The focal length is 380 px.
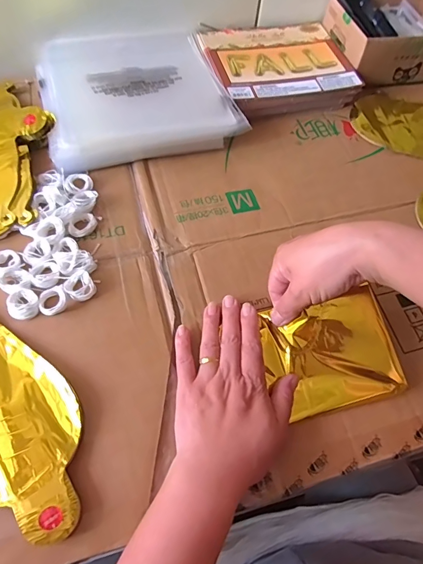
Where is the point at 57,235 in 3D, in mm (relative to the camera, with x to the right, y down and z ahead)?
(-159, -48, 397)

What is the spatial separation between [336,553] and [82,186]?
1.605 feet

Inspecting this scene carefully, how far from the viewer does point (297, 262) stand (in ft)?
1.05

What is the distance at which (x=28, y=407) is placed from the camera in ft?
1.06

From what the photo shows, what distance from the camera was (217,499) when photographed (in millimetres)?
264

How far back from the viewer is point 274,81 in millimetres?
523

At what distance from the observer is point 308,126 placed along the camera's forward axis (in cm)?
52.8

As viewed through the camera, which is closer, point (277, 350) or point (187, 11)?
point (277, 350)

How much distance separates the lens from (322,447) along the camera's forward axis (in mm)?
334

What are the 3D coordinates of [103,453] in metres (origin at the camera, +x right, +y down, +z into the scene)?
(-0.088, 0.139, 0.312)

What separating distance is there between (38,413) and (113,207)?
22.8 cm

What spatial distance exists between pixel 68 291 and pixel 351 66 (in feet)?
1.63

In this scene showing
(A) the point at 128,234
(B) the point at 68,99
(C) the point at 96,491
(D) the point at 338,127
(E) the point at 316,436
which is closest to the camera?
(C) the point at 96,491

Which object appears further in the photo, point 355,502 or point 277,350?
point 355,502

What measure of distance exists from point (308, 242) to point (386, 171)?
0.26 metres

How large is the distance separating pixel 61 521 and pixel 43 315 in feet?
0.56

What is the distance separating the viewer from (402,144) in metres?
0.53

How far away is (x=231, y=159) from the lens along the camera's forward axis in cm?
48.4

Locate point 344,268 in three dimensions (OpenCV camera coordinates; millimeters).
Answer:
(101, -10, 292)

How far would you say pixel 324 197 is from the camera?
45.9 centimetres

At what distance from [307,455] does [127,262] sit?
0.25 metres

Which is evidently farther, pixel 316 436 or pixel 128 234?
pixel 128 234

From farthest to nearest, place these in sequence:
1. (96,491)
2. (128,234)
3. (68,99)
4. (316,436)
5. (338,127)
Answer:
1. (338,127)
2. (68,99)
3. (128,234)
4. (316,436)
5. (96,491)
